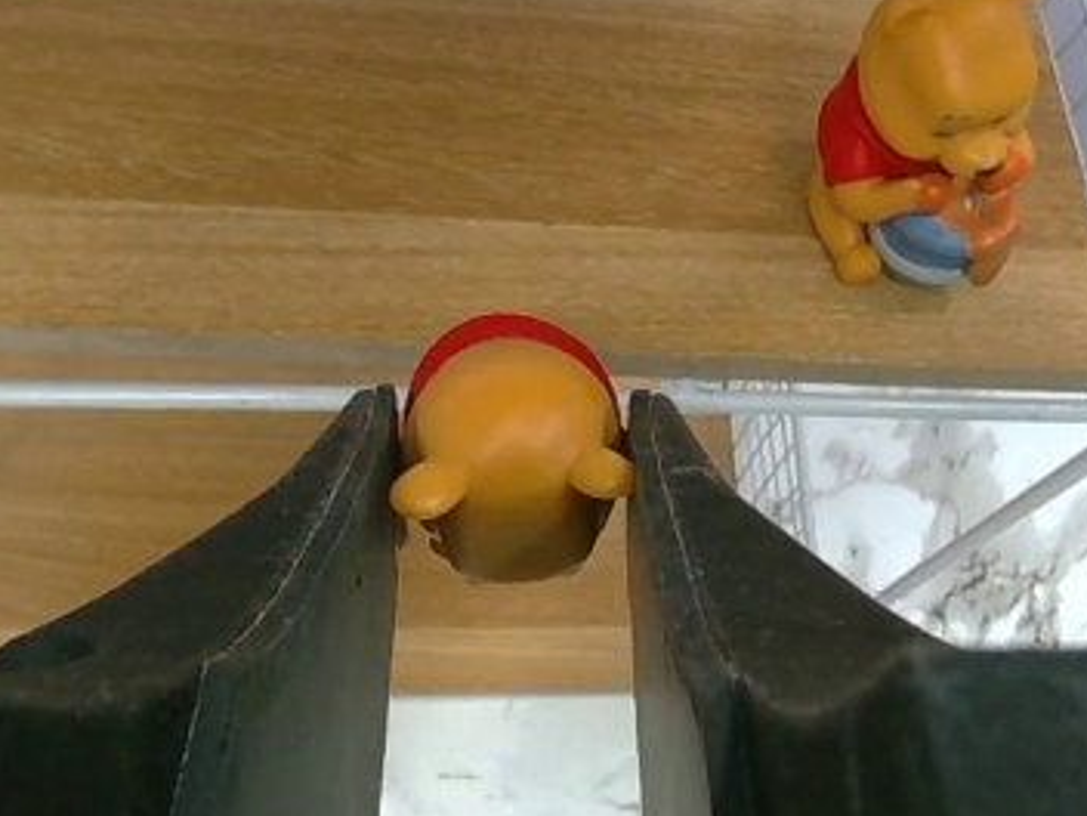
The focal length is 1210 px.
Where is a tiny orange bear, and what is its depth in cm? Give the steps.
Position in the image: (921, 131)
Opposite edges: (822, 110), (1025, 127)
Apparent size = √((1025 - 822)² + (127 - 110)²) = 204 px
Actual size ≈ 2.9 cm
Distance = focal length × actual size / apparent size = 1210 × 2.9 / 204 = 17.2 cm
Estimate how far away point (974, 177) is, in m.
0.169
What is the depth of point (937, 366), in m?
0.186
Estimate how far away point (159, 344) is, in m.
0.178
